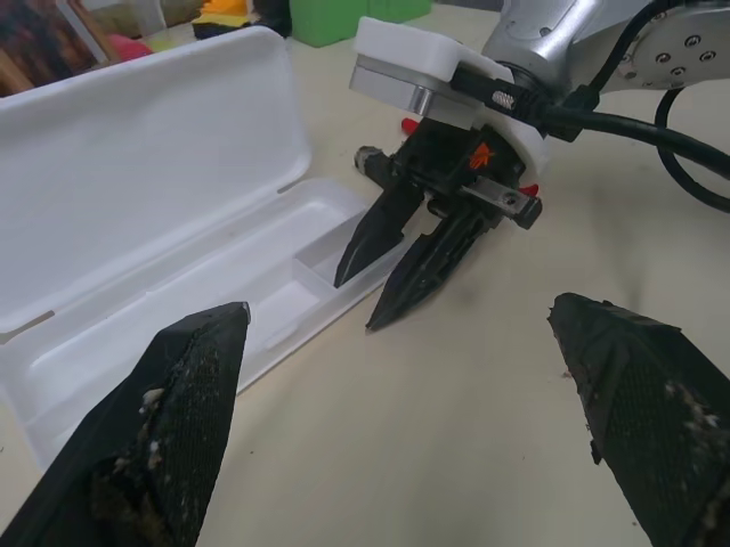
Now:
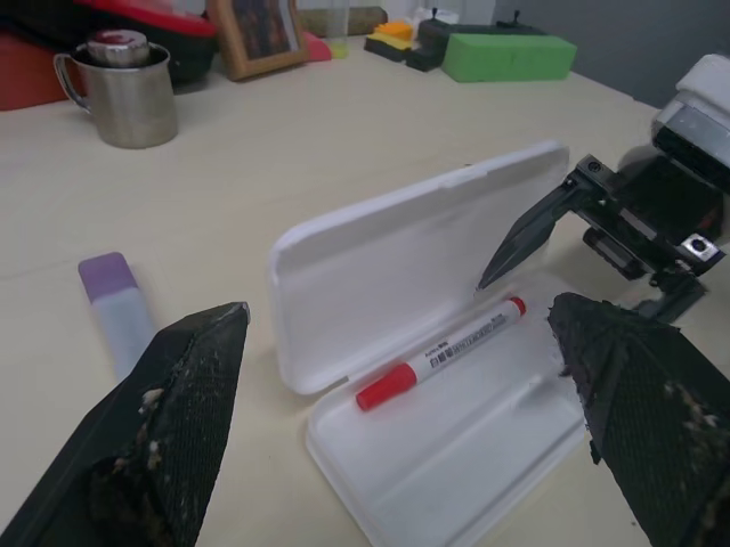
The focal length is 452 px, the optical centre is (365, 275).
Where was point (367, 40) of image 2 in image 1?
[195, 26]
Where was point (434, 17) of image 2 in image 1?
out of view
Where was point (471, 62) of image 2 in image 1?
[322, 19]
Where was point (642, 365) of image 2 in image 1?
on the gripper
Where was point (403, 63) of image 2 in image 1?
hidden
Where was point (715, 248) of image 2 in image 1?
moved
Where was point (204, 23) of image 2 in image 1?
out of view
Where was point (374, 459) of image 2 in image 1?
out of view
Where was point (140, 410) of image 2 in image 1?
on the gripper
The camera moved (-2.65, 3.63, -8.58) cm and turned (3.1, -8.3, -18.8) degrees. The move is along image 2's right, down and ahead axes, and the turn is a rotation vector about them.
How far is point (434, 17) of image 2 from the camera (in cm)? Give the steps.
In image 1: out of view, so can't triangulate
Estimated depth ~ 71.2 cm
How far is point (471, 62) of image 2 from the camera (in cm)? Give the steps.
In image 1: (322, 19)
Lens distortion: small
Corrected for the turn = (322, 19) rotated by (-3.1, 8.3, 18.8) degrees = (466, 58)
Parallax in x = 466 - 471 = -5 px, too small to triangulate
Estimated depth ~ 60.3 cm
